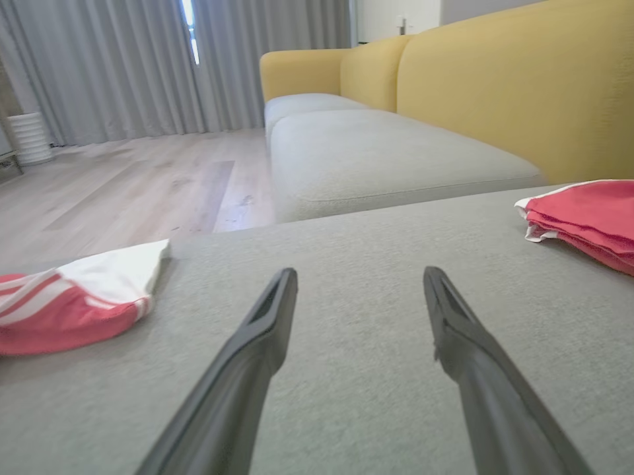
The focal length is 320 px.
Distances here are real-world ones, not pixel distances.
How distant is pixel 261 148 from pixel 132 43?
1.713 metres

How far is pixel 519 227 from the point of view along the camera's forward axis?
0.978 feet

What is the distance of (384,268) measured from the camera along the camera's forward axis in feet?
0.845

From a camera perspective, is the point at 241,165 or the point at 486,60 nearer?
the point at 486,60

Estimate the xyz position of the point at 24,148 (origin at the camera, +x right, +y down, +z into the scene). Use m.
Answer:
(-2.146, -0.653, 2.581)

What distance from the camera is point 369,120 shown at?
1116 mm

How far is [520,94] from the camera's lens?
2.392 feet

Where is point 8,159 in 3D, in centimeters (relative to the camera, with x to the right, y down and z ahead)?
(-203.7, -51.3, 232.1)

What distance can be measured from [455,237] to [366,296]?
0.404 feet

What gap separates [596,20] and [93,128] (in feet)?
12.731

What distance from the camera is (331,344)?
0.637 ft

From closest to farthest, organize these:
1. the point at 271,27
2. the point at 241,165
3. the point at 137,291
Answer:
the point at 137,291, the point at 241,165, the point at 271,27

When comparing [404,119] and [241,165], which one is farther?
[241,165]

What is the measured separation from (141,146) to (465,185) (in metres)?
3.095

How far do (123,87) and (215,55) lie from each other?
2.970 feet

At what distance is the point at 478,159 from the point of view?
0.645 meters

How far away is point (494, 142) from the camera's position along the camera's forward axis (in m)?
0.839

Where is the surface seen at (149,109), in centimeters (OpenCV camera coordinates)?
(-159.6, -123.6, 333.7)

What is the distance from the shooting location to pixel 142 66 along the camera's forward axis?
3191 mm

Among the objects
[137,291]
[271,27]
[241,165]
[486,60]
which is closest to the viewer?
[137,291]

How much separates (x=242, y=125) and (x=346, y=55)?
1.510m

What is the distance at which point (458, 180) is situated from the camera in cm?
58.6

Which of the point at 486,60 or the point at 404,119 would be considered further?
the point at 404,119
